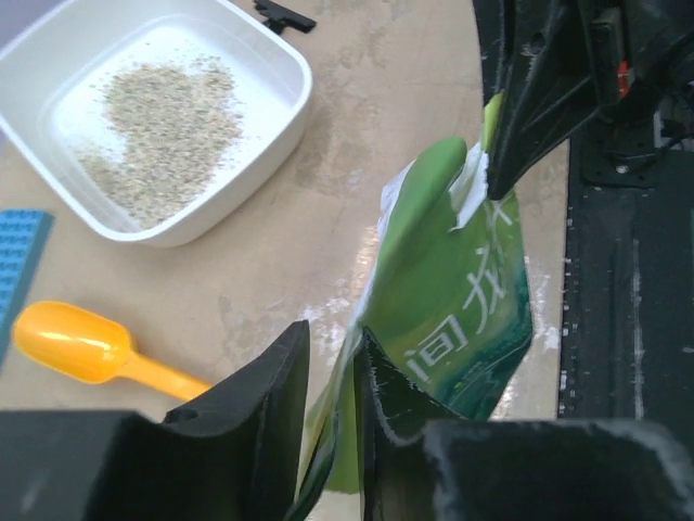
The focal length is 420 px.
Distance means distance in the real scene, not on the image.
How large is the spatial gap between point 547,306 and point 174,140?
46.1 cm

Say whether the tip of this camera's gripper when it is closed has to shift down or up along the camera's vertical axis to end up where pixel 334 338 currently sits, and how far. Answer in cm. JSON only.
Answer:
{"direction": "down", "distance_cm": 4.8}

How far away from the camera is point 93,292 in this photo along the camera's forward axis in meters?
0.460

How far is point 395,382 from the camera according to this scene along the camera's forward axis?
0.094m

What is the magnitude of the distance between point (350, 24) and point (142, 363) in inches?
19.06

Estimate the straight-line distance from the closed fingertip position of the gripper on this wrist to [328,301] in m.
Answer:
0.280

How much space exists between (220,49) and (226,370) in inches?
16.45

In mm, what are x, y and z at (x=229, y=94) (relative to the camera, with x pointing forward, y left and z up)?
(533, 158, 214)

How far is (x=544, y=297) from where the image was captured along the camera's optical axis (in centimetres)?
40.5

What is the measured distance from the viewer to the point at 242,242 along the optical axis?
1.511ft

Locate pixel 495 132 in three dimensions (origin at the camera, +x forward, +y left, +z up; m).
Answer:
(0.227, -0.076, 0.071)

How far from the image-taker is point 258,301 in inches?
17.13

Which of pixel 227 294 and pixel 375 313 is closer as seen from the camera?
pixel 375 313

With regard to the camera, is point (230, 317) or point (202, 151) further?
point (202, 151)

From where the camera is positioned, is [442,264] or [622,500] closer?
[622,500]

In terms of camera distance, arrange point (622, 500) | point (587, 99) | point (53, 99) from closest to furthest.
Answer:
point (622, 500) < point (587, 99) < point (53, 99)

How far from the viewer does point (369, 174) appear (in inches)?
18.67

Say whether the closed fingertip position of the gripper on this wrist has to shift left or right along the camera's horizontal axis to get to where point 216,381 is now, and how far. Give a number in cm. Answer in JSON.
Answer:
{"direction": "left", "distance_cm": 12.6}

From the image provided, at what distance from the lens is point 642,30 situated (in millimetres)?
354

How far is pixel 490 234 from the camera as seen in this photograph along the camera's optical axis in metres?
0.225

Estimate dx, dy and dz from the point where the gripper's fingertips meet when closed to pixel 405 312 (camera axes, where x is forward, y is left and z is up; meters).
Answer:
(0.027, -0.029, 0.005)

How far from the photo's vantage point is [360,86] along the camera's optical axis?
0.520m

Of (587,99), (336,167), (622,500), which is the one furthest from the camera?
(336,167)

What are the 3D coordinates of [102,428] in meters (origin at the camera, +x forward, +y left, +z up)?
(0.036, 0.021, -0.014)

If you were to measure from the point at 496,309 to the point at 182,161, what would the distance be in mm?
417

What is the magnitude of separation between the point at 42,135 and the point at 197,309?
31.6 cm

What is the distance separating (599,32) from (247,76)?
43.9cm
